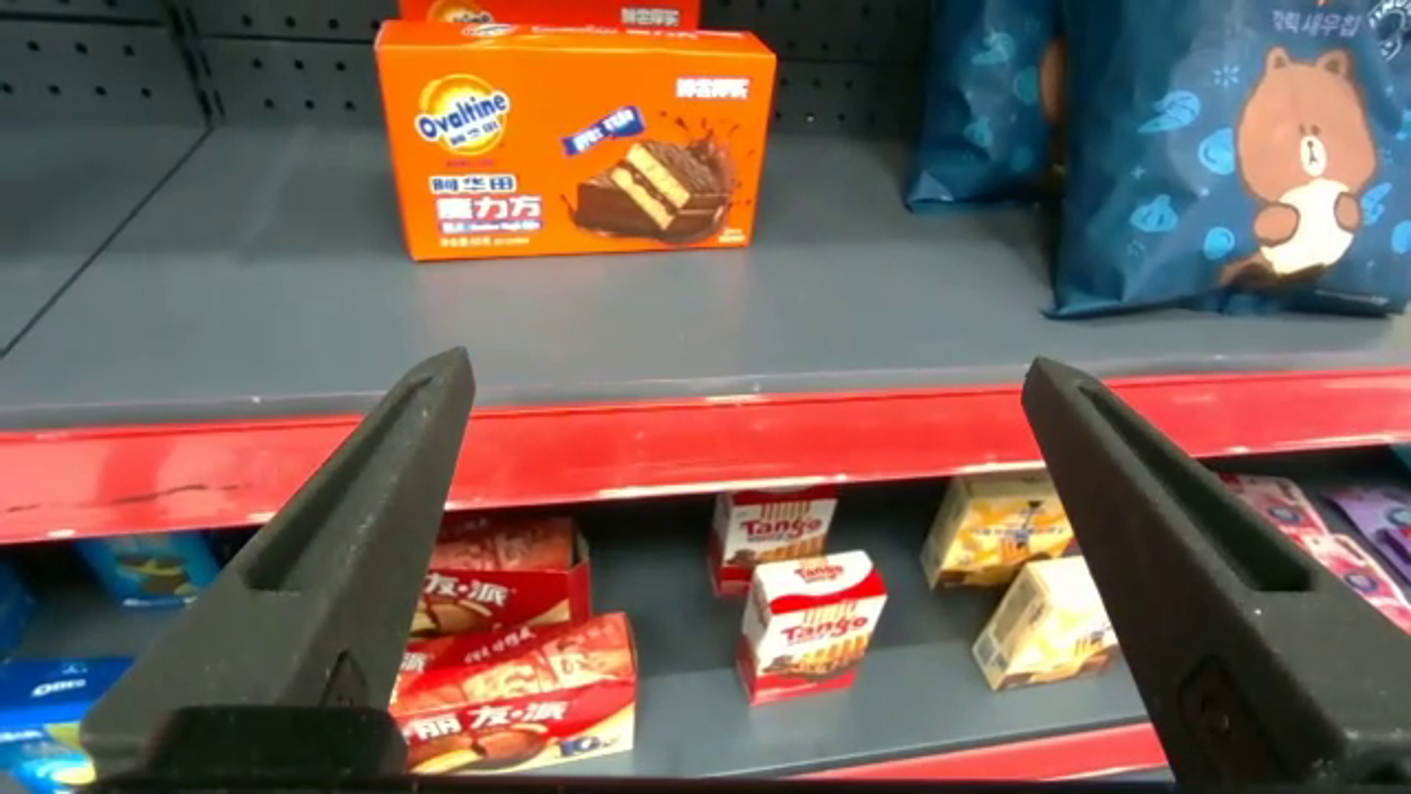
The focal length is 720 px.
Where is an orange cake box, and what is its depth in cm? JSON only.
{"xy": [576, 133], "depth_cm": 32.4}
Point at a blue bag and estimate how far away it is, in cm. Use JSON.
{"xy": [1237, 206], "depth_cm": 32.3}
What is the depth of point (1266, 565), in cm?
7.8
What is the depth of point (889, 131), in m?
0.55
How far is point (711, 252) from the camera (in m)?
0.38
